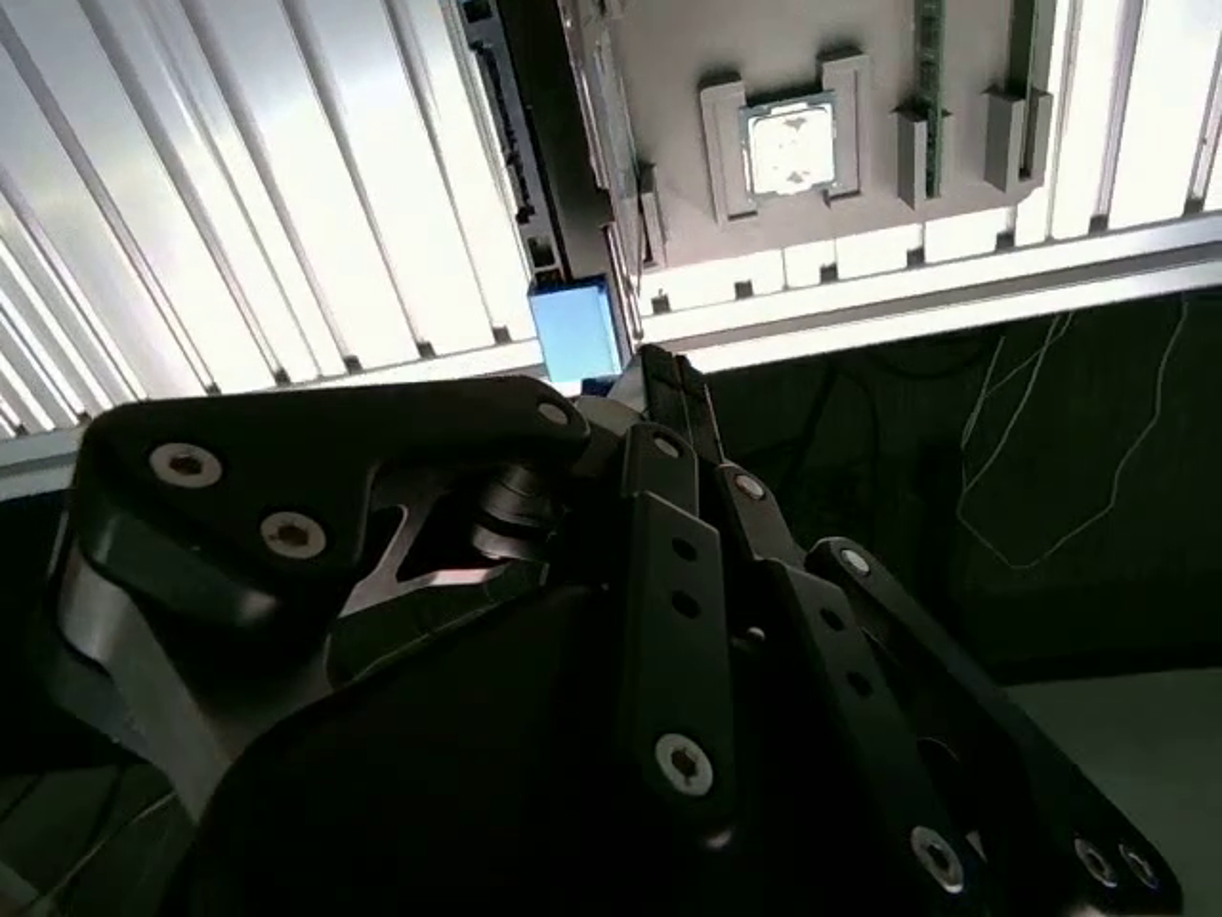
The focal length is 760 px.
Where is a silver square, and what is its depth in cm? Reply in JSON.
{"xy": [789, 146], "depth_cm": 30.0}
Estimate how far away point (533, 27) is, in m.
0.161
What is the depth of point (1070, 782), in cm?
9.2
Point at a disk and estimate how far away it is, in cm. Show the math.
Pixel: (573, 331)
Endpoints: (566, 283), (584, 379)
Span in pixels = √((584 − 566)² + (379 − 283)²) = 98 px
Actual span ≈ 2.6 cm
Distance from the camera = focal length × actual span / span in pixels = 760 × 2.6 / 98 = 20.2 cm
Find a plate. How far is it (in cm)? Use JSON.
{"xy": [667, 77], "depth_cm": 29.8}
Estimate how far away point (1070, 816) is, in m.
0.086
